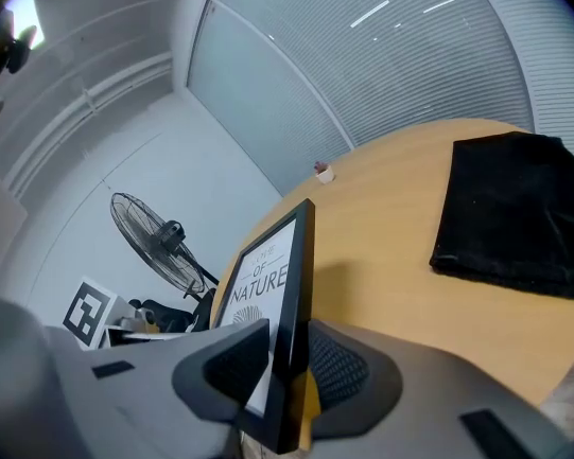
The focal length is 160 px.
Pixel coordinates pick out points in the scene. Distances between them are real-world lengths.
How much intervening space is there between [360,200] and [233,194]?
66.41 inches

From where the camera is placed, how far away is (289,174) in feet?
5.362

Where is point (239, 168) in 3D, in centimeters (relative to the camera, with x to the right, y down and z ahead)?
(-56.2, -73.2, 180.2)

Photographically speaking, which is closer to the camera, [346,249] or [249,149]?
[346,249]

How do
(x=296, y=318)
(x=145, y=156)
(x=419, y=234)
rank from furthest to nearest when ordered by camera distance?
1. (x=145, y=156)
2. (x=419, y=234)
3. (x=296, y=318)

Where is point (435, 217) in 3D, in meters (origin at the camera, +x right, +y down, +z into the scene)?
(0.204, -0.019, 0.174)

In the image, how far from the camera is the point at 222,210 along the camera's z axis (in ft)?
5.748

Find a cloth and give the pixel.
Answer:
(525,219)

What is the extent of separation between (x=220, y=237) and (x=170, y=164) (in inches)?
40.45

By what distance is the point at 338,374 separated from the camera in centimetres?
6.3

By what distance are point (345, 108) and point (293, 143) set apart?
553 millimetres

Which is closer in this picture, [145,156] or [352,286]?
[352,286]

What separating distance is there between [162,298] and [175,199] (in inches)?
42.86

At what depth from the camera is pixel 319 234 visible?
0.343 metres

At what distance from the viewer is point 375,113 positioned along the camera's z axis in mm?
765

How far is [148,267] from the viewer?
134.0cm

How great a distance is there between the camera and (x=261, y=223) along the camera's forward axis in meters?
0.781

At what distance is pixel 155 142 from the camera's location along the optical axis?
1.437 meters
